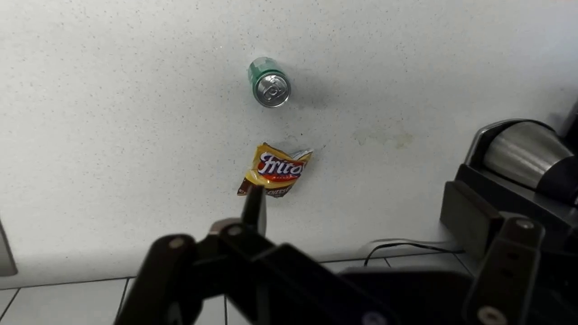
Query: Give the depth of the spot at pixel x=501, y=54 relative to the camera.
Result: 0.621 meters
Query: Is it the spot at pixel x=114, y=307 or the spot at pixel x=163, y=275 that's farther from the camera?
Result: The spot at pixel x=114, y=307
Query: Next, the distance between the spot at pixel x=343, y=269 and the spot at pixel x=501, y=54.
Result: 0.558 meters
